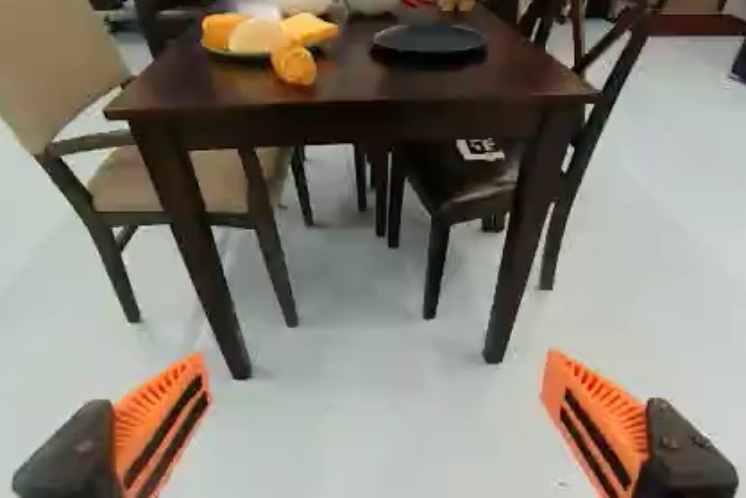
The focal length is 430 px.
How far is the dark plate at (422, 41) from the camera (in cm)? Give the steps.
True span ≈ 23.7 cm
Edges: (374, 41), (485, 41)
Span in pixels = 485 - 374 = 111 px
Depth = focal length · true span / span in pixels = 430 · 23.7 / 111 = 91.8 cm
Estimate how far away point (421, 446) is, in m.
1.021
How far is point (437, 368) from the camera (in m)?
1.188
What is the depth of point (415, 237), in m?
1.627
